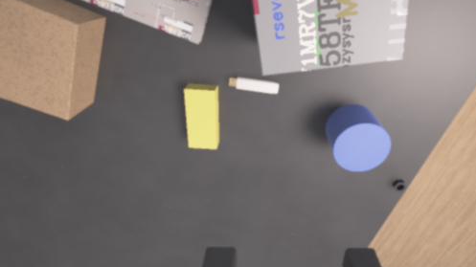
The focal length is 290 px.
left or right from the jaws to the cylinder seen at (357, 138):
right
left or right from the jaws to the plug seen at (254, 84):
left
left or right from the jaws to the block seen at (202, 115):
left
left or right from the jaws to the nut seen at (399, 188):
right
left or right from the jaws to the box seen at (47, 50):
left
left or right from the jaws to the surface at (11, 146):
left
